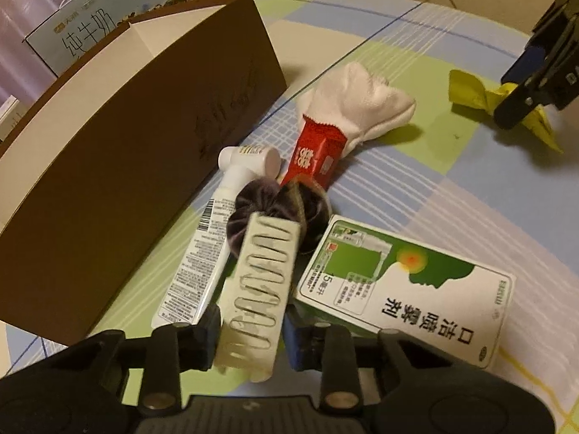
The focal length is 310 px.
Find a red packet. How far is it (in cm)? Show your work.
Position in the image: (321, 144)
Edge pixels: (294, 150), (336, 165)
Apparent size = √((336 − 294)² + (165 − 150)²) = 45 px
Physical size ≈ 3.3 cm
Distance = focal length × physical size ÷ apparent size = 310 × 3.3 ÷ 45 = 22.7 cm
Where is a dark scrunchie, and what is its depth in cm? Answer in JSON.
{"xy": [302, 202], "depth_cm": 17.9}
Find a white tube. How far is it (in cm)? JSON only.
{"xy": [188, 295], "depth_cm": 22.1}
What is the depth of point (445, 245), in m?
0.17
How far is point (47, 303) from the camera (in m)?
0.20
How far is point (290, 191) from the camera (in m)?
0.18
